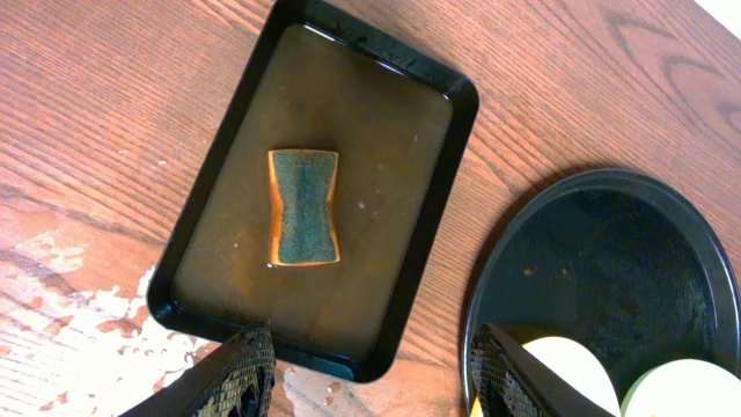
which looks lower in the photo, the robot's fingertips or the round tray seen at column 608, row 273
The robot's fingertips are lower in the photo.
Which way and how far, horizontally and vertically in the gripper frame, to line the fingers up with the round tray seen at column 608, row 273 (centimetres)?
Aligning the claw with the round tray seen at column 608, row 273 in the gripper's own frame takes 25.5 cm to the right and 16.9 cm down.
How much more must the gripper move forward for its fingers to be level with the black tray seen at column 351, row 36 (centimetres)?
Moving straight along its axis, the tool tip reaches the level of the black tray seen at column 351, row 36 after 28.7 cm.
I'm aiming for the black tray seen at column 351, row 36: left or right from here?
Relative to the end effector, the black tray seen at column 351, row 36 falls on the left.
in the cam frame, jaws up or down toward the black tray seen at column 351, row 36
To point right at the black tray seen at column 351, row 36, the image-frame shift for the gripper is up.
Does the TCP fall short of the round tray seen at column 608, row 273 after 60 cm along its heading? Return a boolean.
false
